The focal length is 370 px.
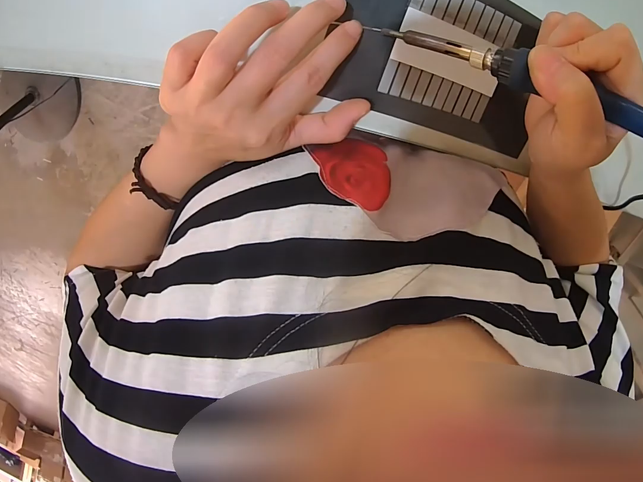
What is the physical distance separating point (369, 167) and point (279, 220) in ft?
0.220

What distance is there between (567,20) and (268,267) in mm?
199

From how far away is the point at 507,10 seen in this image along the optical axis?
174 mm

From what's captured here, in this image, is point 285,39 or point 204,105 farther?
point 204,105

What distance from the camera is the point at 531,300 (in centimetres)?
20.3

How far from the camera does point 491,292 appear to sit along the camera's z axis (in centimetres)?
20.0

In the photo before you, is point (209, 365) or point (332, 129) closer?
point (209, 365)

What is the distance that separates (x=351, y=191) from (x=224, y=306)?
0.325 feet

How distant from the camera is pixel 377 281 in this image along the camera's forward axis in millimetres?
200

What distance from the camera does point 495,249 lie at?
0.215m

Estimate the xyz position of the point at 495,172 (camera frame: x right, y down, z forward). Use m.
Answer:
(0.125, -0.048, 0.239)

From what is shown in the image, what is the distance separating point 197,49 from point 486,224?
0.638ft

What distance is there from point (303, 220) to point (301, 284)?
3.6cm

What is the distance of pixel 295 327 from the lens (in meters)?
0.186

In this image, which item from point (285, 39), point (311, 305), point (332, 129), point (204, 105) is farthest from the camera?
point (332, 129)

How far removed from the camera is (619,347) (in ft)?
0.705

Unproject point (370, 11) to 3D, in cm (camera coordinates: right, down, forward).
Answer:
(2.6, -13.1, 17.8)

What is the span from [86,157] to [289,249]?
1187 mm

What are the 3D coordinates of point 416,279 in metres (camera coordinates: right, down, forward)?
(0.053, 0.023, 0.201)

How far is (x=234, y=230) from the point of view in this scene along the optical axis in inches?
8.05

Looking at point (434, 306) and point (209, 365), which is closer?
point (209, 365)

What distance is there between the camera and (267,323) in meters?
0.182

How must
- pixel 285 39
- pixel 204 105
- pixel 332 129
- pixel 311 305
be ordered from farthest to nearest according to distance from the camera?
1. pixel 332 129
2. pixel 311 305
3. pixel 204 105
4. pixel 285 39
